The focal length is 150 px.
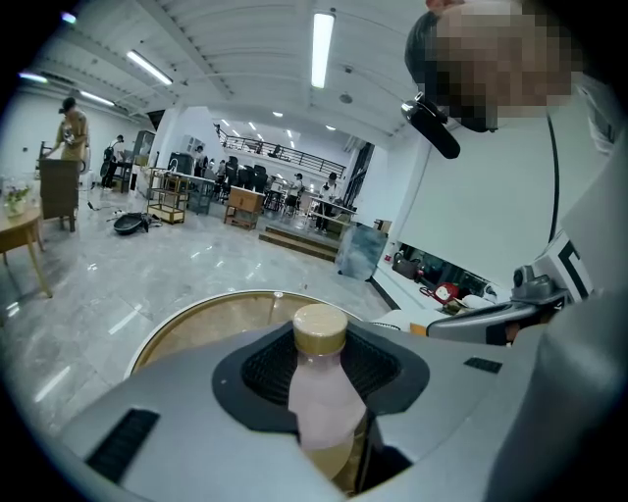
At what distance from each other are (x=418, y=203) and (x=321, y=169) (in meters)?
3.371

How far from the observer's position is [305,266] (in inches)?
77.59

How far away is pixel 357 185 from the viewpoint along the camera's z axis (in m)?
4.150

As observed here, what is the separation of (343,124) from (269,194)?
9.446ft

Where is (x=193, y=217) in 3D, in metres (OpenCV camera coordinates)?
(-2.301, -0.614, 2.307)

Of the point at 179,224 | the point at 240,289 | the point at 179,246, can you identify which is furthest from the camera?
the point at 179,224

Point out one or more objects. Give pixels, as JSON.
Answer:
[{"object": "container", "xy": [320, 402]}, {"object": "tan cap", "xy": [322, 329]}]

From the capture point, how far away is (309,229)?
11.426 feet

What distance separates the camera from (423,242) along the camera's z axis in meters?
1.525

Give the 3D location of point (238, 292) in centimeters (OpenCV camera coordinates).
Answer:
(-22.0, 12.4, 39.0)

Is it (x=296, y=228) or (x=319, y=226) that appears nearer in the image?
(x=296, y=228)

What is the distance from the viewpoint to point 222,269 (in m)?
1.210

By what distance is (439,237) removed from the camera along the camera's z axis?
52.11 inches

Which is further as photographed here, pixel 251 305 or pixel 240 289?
pixel 240 289

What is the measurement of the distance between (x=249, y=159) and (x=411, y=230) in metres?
4.964

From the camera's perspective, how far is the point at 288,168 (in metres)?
4.317

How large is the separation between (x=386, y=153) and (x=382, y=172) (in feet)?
1.605

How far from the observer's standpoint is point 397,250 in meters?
1.991
